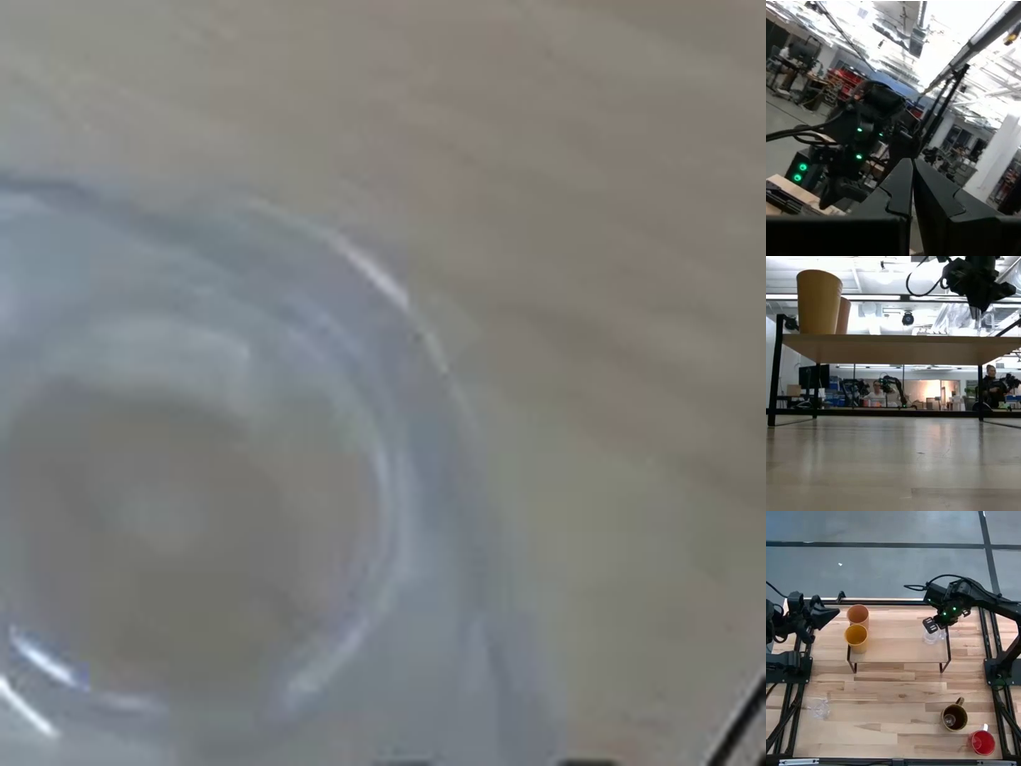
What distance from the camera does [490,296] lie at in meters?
0.183

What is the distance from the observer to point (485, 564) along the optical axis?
0.181 metres

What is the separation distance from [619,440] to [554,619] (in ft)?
0.073

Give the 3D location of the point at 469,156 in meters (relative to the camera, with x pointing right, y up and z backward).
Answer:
(0.010, 0.025, -0.182)

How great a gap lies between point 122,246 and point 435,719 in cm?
6.3

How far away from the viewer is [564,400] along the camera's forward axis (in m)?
0.184

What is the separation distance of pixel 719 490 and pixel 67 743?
7.9 centimetres

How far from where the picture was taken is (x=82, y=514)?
0.566 feet

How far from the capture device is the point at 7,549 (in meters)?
0.173

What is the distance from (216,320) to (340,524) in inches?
1.01

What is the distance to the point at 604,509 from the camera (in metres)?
0.186

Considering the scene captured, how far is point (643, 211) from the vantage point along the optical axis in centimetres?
18.2

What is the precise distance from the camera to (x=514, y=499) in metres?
0.186

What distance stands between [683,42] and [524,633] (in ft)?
0.223

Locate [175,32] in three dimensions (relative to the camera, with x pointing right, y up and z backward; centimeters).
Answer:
(-2.3, 3.8, -18.1)

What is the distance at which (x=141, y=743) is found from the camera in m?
0.176

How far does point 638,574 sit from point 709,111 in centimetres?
5.2

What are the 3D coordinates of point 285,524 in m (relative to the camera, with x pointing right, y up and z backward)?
(-0.010, -0.016, -0.173)
